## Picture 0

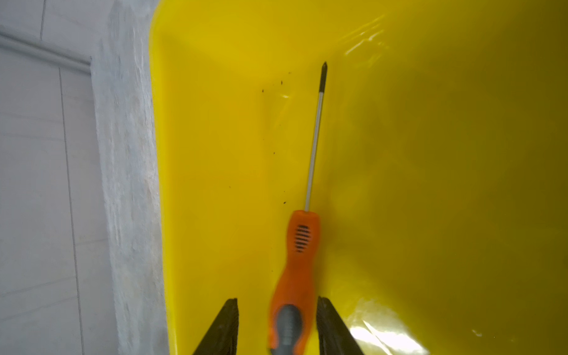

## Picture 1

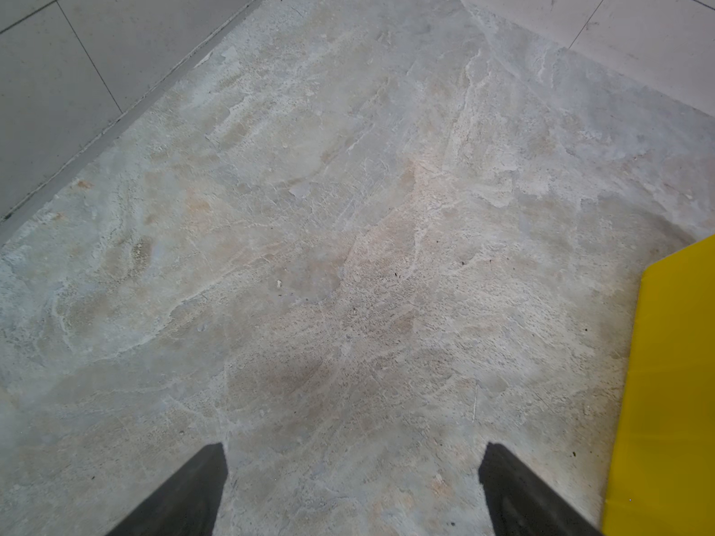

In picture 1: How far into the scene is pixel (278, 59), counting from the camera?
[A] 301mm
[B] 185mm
A

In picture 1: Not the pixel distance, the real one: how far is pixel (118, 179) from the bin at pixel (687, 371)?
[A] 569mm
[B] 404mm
B

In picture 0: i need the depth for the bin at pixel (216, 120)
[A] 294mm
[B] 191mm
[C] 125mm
C

